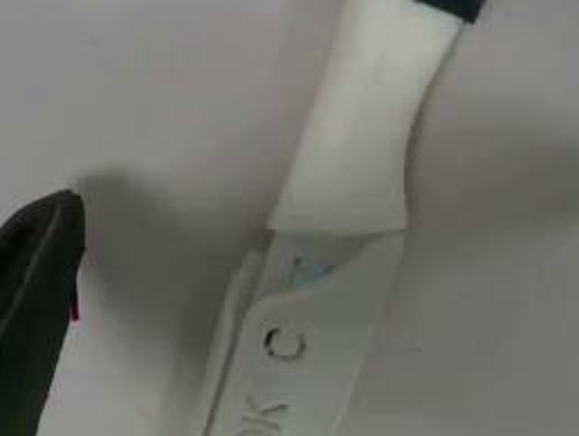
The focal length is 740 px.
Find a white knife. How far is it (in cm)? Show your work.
Position in the image: (306, 295)
Opposite edges: (279, 201), (399, 244)
Apparent size = √((399 − 279)² + (244 − 201)²) = 127 px
Real size ≈ 2.4 cm
Distance = focal length × real size / apparent size = 740 × 2.4 / 127 = 14.0 cm
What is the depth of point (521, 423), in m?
0.154
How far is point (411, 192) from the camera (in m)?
0.142
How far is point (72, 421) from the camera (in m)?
0.153
